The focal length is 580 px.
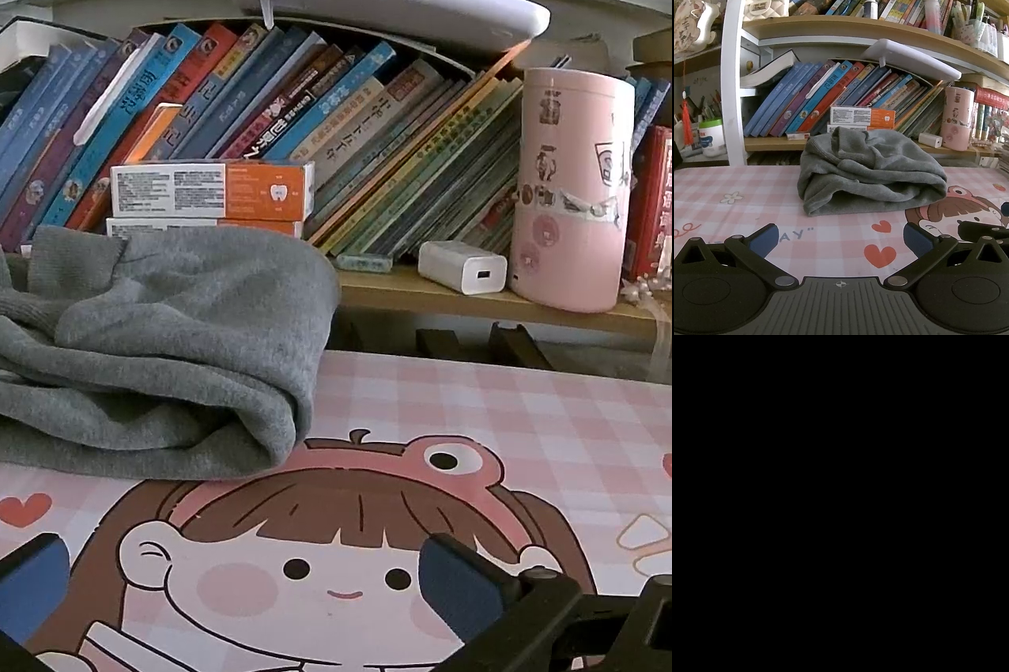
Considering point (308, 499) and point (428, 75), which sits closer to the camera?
point (308, 499)

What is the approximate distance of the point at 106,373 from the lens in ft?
0.79

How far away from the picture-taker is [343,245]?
0.48 metres

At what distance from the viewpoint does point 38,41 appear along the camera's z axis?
0.43 meters

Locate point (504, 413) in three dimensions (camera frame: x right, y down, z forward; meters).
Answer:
(0.099, 0.043, 0.335)

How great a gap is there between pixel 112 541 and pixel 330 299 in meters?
0.17

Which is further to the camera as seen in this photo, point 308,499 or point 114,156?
point 114,156

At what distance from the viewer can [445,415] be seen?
13.01 inches

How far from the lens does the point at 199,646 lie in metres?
0.17

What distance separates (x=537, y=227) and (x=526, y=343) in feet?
0.76

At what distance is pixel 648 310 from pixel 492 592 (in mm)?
396

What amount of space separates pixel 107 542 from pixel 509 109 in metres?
0.41

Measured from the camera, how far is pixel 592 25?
1.661ft

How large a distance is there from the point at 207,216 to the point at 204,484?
232 millimetres

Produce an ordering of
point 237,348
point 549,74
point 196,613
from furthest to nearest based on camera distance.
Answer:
point 549,74 → point 237,348 → point 196,613

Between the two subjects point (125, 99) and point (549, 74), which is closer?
point (549, 74)

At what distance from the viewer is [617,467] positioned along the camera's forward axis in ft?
0.94

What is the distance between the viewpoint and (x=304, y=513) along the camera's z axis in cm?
24.0

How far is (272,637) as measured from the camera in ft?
0.57

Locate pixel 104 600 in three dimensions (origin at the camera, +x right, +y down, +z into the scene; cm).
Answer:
(-7.9, 9.2, 18.0)

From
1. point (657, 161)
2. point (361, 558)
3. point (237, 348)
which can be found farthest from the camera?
point (657, 161)

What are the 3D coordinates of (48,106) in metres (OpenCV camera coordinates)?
(-0.248, -0.215, 0.459)

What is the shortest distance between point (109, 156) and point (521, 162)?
335 mm
